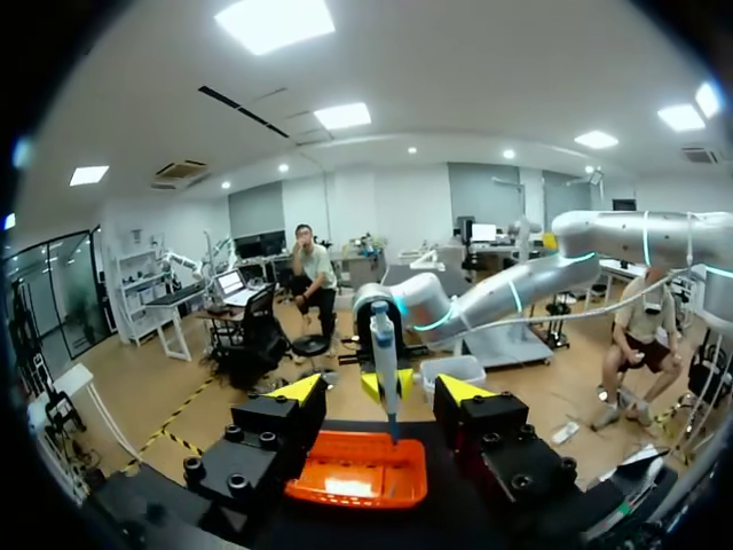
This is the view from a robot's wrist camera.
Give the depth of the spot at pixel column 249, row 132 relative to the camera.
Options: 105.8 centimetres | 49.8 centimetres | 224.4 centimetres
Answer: 224.4 centimetres
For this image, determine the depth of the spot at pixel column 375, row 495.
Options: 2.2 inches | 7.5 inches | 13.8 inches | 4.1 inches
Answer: 13.8 inches
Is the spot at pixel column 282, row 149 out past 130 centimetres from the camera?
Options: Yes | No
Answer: Yes
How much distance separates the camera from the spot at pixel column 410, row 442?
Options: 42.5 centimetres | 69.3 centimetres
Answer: 42.5 centimetres
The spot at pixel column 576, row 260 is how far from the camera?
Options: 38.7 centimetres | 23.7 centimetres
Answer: 38.7 centimetres
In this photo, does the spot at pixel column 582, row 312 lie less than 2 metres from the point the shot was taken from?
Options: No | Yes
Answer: No
